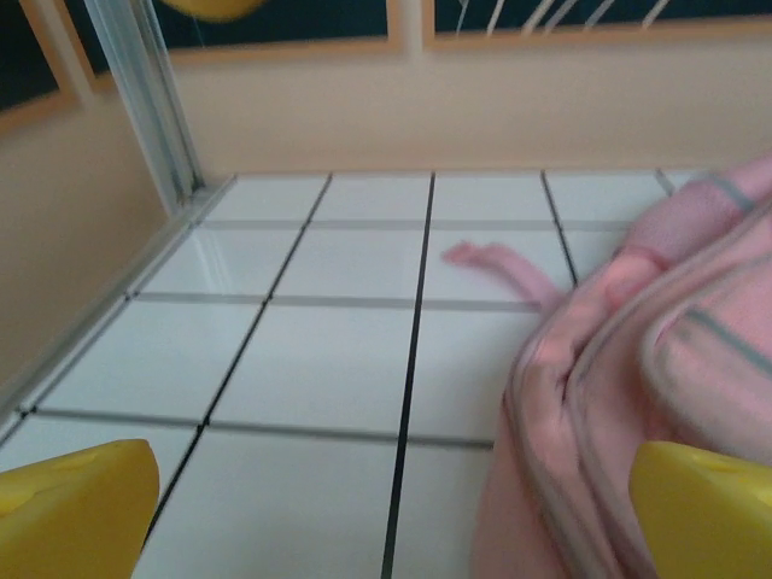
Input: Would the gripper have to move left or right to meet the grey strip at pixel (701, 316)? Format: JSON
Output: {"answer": "right"}
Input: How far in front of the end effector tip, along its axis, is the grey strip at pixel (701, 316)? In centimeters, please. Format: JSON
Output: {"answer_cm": 9.0}
